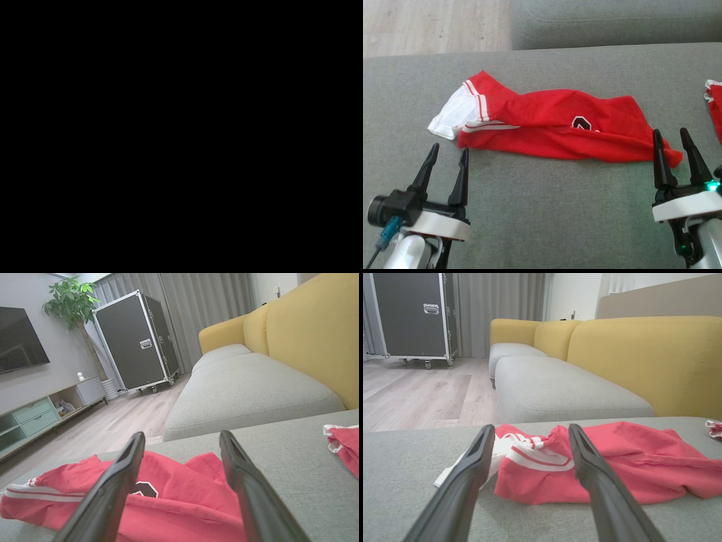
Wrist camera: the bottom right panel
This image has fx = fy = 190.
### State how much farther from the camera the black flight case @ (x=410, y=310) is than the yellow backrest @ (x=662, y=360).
The depth of the black flight case @ (x=410, y=310) exceeds that of the yellow backrest @ (x=662, y=360) by 1.19 metres.

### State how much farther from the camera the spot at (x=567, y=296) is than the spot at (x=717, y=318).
The depth of the spot at (x=567, y=296) exceeds that of the spot at (x=717, y=318) by 1.72 metres.

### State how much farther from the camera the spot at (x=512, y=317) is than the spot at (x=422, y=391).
The depth of the spot at (x=512, y=317) exceeds that of the spot at (x=422, y=391) by 1.75 metres.

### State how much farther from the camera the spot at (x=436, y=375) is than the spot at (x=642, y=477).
The depth of the spot at (x=436, y=375) exceeds that of the spot at (x=642, y=477) by 1.85 metres.

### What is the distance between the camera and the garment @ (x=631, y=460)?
Measured from the camera, the garment @ (x=631, y=460) is 0.25 metres away.

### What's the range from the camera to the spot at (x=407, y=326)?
The photo places the spot at (x=407, y=326) at a depth of 2.03 metres.

